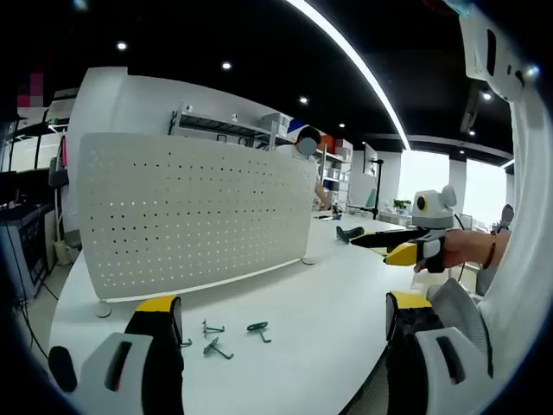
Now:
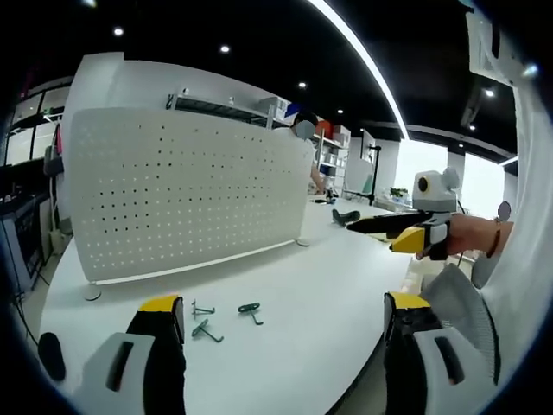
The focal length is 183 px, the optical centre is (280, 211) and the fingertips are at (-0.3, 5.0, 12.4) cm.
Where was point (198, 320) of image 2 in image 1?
[209, 338]
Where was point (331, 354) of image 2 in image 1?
[335, 368]
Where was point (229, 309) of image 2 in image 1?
[238, 327]
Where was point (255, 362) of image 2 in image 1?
[263, 377]
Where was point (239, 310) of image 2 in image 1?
[248, 329]
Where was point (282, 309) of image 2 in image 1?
[288, 328]
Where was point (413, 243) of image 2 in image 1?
[406, 257]
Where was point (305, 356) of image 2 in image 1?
[310, 371]
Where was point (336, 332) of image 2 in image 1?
[340, 347]
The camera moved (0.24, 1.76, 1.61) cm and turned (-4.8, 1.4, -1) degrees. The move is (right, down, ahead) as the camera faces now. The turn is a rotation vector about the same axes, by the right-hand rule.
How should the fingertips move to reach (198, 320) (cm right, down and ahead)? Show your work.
In image 1: (209, 338)
Lens distortion: too large to triangulate
Depth ~ 26.2 cm
Right of the camera ~ -14.7 cm
Down from the camera ~ 19.5 cm
From the fingertips = (right, down, depth) - fingertips = (-14.7, 19.5, 26.2) - (-0.3, 5.0, 12.4) = (-14.4, 14.5, 13.8) cm
Between the fingers? no
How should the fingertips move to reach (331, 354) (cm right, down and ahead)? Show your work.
In image 1: (335, 368)
Lens distortion: too large to triangulate
Depth ~ 22.4 cm
Right of the camera ~ 8.3 cm
Down from the camera ~ 23.3 cm
From the fingertips = (right, down, depth) - fingertips = (8.3, 23.3, 22.4) - (-0.3, 5.0, 12.4) = (8.6, 18.3, 10.0) cm
Between the fingers? no
